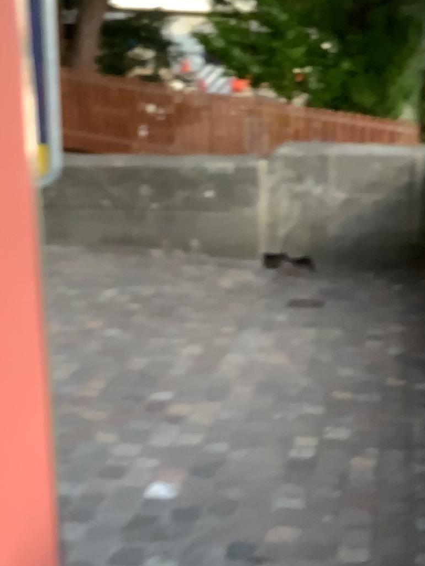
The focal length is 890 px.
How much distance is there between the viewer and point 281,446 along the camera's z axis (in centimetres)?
324

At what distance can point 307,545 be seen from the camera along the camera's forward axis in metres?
2.59

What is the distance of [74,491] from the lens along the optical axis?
2.90 metres

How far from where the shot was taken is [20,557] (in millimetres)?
1794

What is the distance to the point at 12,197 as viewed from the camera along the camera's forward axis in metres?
1.68

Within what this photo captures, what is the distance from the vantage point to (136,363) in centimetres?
408

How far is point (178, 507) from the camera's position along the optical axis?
2799 mm

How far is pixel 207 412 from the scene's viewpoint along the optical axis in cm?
354

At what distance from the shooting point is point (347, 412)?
3.52 m
